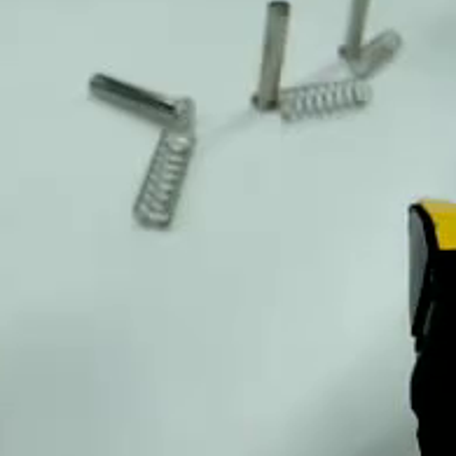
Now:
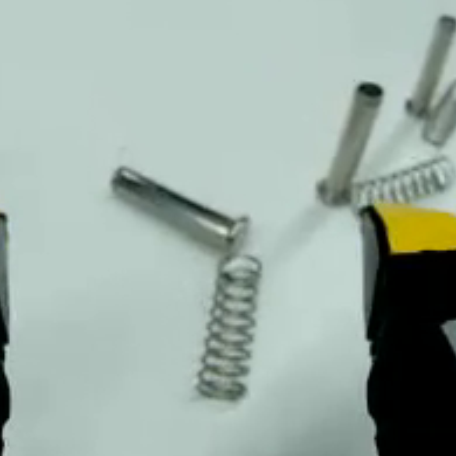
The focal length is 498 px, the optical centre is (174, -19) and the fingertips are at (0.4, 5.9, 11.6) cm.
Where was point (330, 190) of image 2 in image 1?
[262, 100]
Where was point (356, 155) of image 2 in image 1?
[278, 67]
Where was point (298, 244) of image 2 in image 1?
[233, 134]
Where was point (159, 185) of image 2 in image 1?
[125, 85]
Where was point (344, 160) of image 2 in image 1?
[270, 73]
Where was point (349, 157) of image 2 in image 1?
[273, 70]
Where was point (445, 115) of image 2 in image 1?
[372, 55]
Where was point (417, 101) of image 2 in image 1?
[349, 47]
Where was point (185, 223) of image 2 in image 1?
[144, 111]
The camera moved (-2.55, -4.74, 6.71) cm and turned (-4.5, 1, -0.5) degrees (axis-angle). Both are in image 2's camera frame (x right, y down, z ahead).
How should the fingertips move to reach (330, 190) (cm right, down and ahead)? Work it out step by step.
Same point in image 1: (262, 100)
Lens distortion: too large to triangulate
Depth ≈ 18.7 cm
Right of the camera ≈ 6.5 cm
Down from the camera ≈ 8.7 cm
Offset = (right, down, depth) - fingertips = (6.5, 8.7, 18.7) - (0.4, 5.9, 11.6) = (6.1, 2.8, 7.1) cm
Would closing now pinch that exact spot? no
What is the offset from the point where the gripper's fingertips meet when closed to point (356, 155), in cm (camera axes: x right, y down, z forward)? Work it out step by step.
Same point in image 1: (278, 67)
Lens distortion: too large to triangulate
Depth ≈ 17.7 cm
Right of the camera ≈ 7.1 cm
Down from the camera ≈ 6.8 cm
Offset = (right, down, depth) - fingertips = (7.1, 6.8, 17.7) - (0.4, 5.9, 11.6) = (6.7, 0.9, 6.1) cm
Would closing now pinch that exact spot? no
